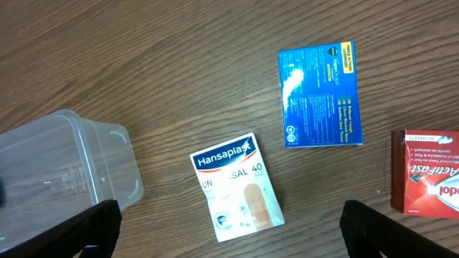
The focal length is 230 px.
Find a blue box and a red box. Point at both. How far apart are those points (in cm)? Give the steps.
Blue box: at (323, 124), depth ≈ 25.4 cm
Red box: at (424, 149), depth ≈ 23.0 cm
Difference across the image ≈ 9.6 cm
Depth difference = 25.4 - 23.0 = 2.4 cm
Straight-line distance = √(difference across the image² + depth difference²) = √(9.6² + 2.4²) = 9.9 cm
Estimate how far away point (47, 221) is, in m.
0.360
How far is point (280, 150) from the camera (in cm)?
29.1
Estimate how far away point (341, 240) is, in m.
0.273
